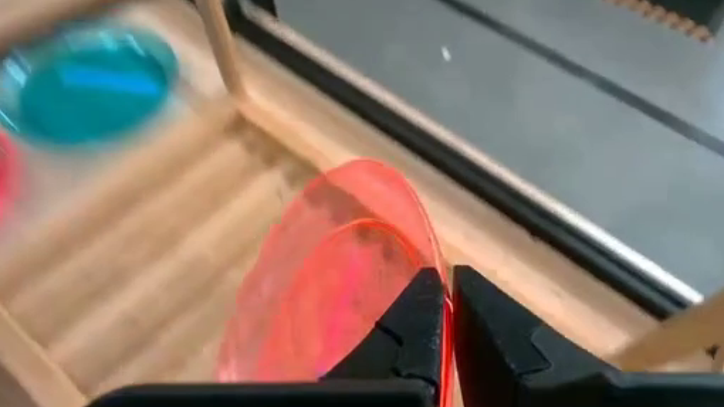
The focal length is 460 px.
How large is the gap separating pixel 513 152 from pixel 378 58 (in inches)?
25.27

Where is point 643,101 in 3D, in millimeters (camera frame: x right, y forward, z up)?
(1066, 1657, 387)

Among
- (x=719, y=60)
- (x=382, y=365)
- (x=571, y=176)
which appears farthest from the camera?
(x=719, y=60)

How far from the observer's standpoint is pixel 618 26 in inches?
74.87

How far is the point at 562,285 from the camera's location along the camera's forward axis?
347 millimetres

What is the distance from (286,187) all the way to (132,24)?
27.4 cm

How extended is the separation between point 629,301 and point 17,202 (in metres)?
0.489

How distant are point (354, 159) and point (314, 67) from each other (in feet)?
0.370

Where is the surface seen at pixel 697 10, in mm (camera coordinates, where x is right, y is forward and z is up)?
(1522, 1961, 878)

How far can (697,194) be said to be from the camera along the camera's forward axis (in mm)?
1418

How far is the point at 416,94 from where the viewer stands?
5.521 feet

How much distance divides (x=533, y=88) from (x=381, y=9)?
72.8cm

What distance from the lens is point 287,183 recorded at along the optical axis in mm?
396

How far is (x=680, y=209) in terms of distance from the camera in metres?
1.391

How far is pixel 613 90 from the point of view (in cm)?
168.7

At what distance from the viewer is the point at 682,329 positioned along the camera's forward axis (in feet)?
0.736

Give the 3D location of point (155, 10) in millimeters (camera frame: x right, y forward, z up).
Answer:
(-222, 522, 209)

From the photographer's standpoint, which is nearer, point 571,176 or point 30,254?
point 30,254

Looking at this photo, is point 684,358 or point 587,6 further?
point 587,6

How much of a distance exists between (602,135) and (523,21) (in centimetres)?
65.3

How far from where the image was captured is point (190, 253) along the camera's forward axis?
363 mm

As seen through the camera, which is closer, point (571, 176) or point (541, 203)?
point (541, 203)

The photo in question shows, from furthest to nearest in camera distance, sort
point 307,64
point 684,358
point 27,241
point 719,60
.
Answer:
1. point 719,60
2. point 307,64
3. point 27,241
4. point 684,358
